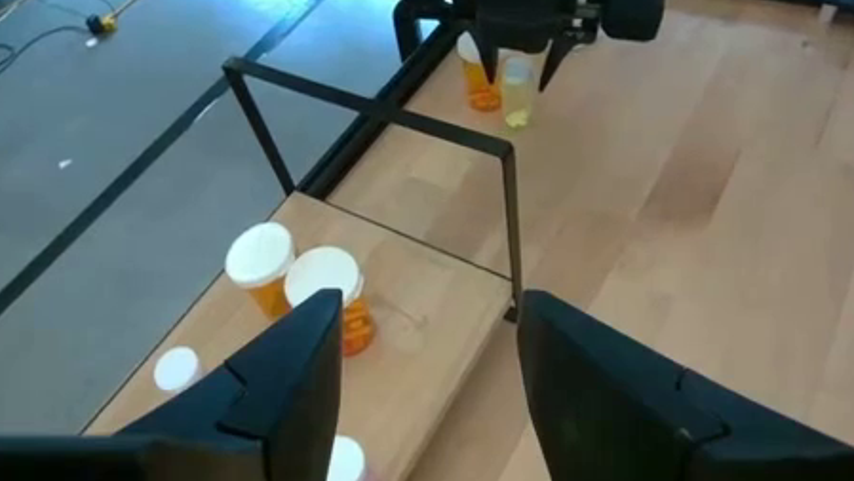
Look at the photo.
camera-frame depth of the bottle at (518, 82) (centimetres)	52.8
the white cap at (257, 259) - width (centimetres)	4.4
